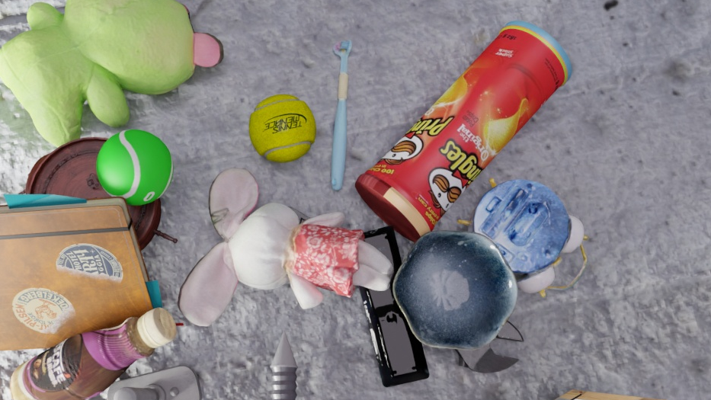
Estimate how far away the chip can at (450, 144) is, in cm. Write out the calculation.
Edge pixels: (556, 39), (382, 219)
True size across the view ≈ 23.8 cm
Size in pixels = √((556 - 382)² + (219 - 39)²) = 250 px
Focal length ≈ 700 px
Depth = focal length · true size / size in pixels = 700 · 23.8 / 250 = 66.6 cm
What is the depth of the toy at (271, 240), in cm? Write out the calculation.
Edge pixels: (187, 275), (392, 274)
True size across the view ≈ 18.9 cm
Size in pixels = √((392 - 187)² + (275 - 274)²) = 205 px
Depth = focal length · true size / size in pixels = 700 · 18.9 / 205 = 64.5 cm
